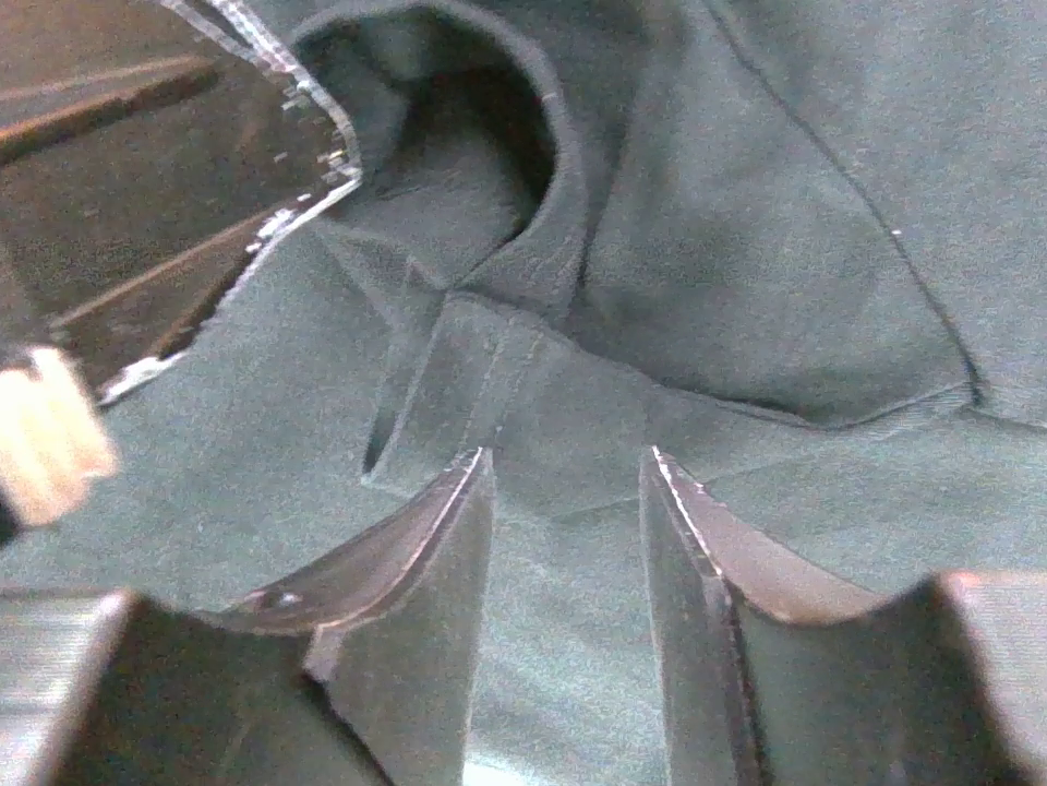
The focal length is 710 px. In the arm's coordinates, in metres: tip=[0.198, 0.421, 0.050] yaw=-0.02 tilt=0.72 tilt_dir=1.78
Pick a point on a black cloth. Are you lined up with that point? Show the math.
Black cloth: pixel (834, 243)
Going straight down, the gripper lands at: (576, 453)
Offset right in the image ≈ 0.053 m
Offset up in the image ≈ 0.046 m
Image right, in the arm's axes = (cos(yaw), sin(yaw)) = (cos(-0.02), sin(-0.02)) = (1.000, -0.020)
Image up, in the arm's axes = (-sin(yaw), cos(yaw)) = (0.020, 1.000)
Move = offset right * image right + offset up * image up = 0.053 * (1.000, -0.020) + 0.046 * (0.020, 1.000) = (0.054, 0.045) m
Target = tip + move = (0.198, 0.421) + (0.054, 0.045) = (0.252, 0.466) m
Length of the move = sqrt(0.054^2 + 0.045^2) = 0.070 m
Lined up (within 0.02 m)? 0.070 >= 0.02, so no
